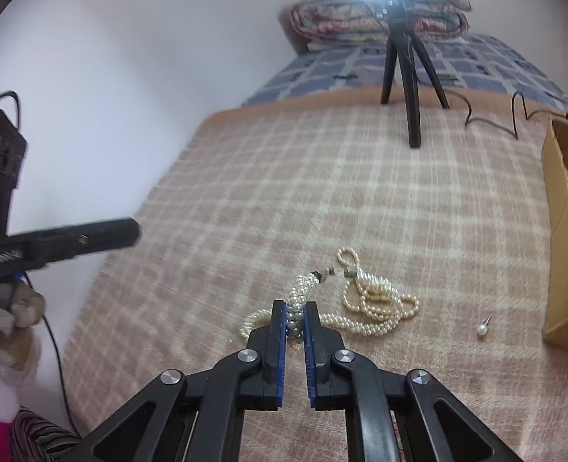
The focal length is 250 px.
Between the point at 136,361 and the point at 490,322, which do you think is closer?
the point at 490,322

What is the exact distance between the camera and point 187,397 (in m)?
0.060

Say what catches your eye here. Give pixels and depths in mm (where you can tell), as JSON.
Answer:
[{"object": "single pearl earring", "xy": [482, 328], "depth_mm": 129}, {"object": "thinner pearl strand", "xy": [376, 299]}, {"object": "ring-light tripod", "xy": [409, 71]}, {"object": "multi-strand pearl necklace", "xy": [302, 289]}, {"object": "checked blanket", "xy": [328, 188], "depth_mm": 282}]

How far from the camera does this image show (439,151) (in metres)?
0.253

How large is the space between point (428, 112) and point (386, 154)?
5.30 inches

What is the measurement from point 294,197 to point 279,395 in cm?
24.6

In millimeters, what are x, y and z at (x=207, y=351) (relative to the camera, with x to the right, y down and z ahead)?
(-75, 114, 210)

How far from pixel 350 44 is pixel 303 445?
1.167 metres

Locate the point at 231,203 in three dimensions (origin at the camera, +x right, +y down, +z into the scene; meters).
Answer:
(-0.071, -0.038, 0.331)

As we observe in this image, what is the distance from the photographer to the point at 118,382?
22.1 centimetres

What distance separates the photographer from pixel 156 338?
241 mm

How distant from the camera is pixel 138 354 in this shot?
236 mm

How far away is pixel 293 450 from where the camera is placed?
0.130 meters

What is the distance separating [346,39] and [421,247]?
1001 mm

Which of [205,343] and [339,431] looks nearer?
[339,431]

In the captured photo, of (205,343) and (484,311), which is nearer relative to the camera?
(484,311)

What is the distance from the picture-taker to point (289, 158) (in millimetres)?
348

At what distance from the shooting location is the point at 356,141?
32.0 centimetres
